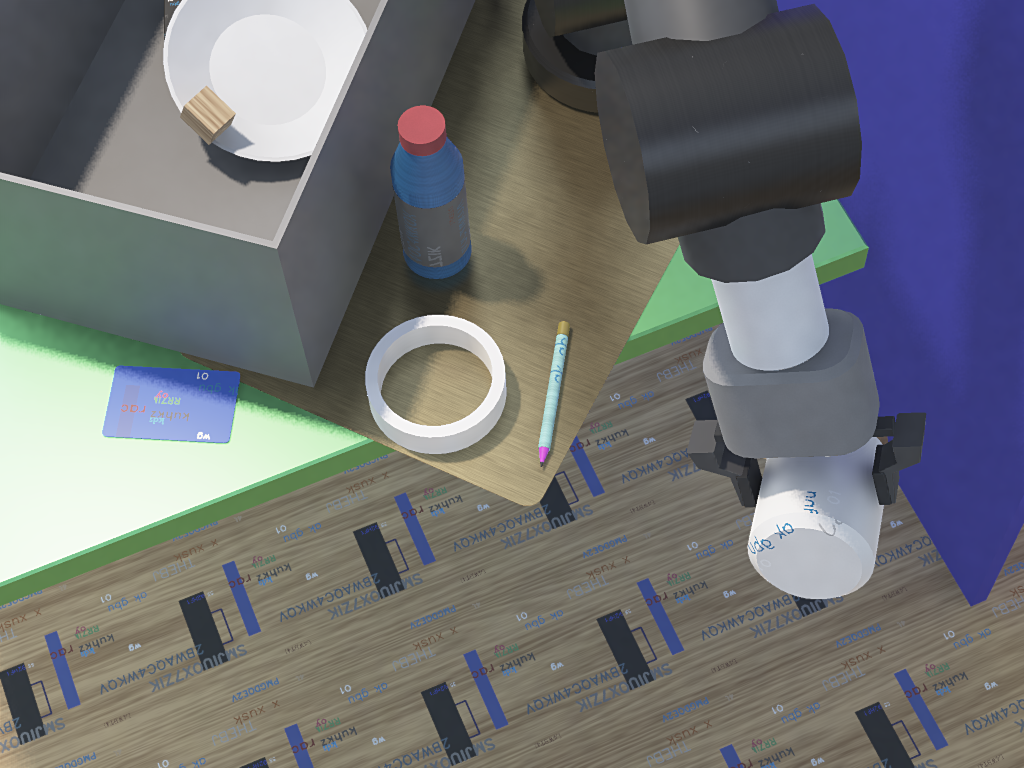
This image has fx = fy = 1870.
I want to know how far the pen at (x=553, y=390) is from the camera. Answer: 1.24 m
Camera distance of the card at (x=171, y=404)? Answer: 1.25 m
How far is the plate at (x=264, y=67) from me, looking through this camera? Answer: 1.35 m
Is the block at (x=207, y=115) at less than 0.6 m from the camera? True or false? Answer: false
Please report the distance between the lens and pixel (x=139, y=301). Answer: 1.22 m
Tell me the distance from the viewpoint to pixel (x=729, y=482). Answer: 2.19 m
